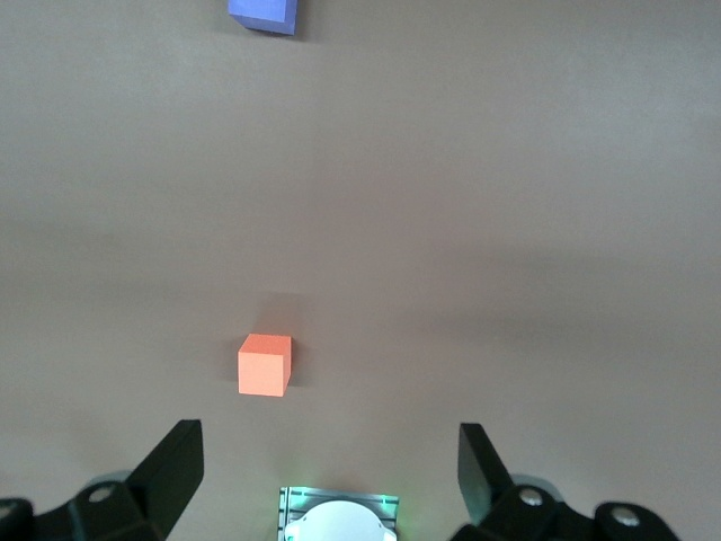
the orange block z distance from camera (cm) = 58.0
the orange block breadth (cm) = 7.1
